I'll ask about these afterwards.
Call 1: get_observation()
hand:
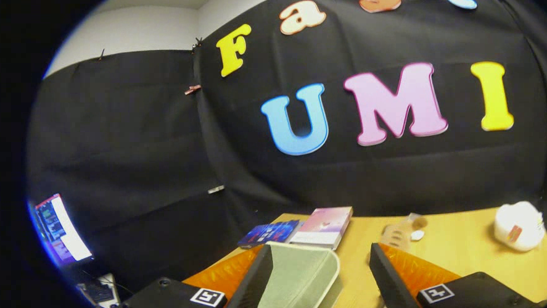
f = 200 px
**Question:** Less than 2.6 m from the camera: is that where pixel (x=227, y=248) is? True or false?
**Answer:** True.

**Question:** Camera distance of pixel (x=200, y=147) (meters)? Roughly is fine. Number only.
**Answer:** 1.25

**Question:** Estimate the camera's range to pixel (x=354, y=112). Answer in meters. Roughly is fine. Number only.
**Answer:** 0.74

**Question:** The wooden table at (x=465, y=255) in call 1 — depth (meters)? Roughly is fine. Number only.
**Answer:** 0.29

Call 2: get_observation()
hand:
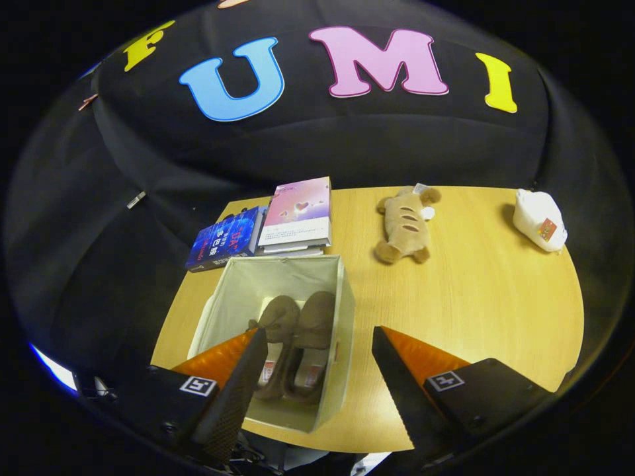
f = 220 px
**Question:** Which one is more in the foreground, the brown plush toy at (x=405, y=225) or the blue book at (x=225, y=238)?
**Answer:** brown plush toy

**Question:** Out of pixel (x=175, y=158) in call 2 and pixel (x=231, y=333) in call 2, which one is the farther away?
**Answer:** pixel (x=175, y=158) in call 2

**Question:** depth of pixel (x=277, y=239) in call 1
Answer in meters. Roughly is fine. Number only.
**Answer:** 0.70

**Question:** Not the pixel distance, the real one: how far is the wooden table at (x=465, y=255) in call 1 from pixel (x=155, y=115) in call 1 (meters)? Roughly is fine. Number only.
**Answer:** 1.59

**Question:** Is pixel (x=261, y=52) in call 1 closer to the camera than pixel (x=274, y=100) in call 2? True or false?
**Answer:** False.

